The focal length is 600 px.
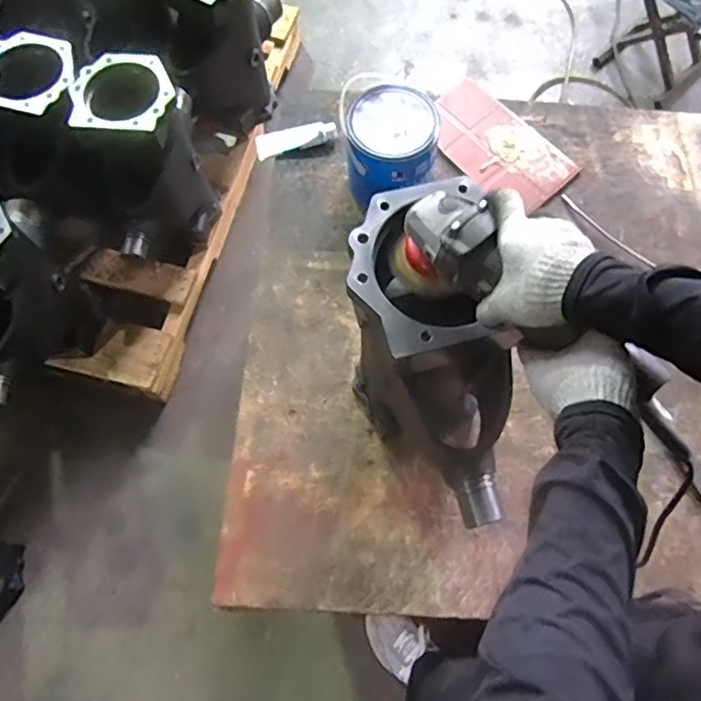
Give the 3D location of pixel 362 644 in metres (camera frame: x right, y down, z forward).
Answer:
(0.025, 0.607, 1.273)

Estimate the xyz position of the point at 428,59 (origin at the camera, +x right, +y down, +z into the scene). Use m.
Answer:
(0.245, -0.919, 1.858)

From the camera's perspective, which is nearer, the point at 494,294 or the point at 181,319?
the point at 494,294

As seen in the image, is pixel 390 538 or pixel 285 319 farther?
pixel 285 319

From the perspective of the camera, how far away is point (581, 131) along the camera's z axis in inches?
44.23

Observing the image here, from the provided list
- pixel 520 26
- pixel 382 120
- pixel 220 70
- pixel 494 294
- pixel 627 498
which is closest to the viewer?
pixel 627 498

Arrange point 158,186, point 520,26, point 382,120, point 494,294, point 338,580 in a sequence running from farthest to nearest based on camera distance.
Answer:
1. point 520,26
2. point 158,186
3. point 382,120
4. point 338,580
5. point 494,294

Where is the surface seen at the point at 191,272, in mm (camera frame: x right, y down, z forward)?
(-381, -187, 1460)

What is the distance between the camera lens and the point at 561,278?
16.92 inches

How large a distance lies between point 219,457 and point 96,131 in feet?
2.418

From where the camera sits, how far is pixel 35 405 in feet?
4.442

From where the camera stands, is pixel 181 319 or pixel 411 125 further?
pixel 181 319

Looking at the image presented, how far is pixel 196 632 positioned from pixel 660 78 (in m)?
1.953

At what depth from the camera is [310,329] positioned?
1.004 meters

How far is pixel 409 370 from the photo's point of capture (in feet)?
2.125

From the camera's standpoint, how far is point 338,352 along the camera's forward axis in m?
0.992

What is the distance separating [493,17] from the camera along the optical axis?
6.336ft

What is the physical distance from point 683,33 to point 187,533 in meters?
1.959

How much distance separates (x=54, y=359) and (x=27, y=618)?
0.536 metres

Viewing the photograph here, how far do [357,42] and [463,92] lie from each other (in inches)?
35.96

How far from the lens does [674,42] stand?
5.823ft

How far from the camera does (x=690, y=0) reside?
1.591m

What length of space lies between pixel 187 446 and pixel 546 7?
1779 mm
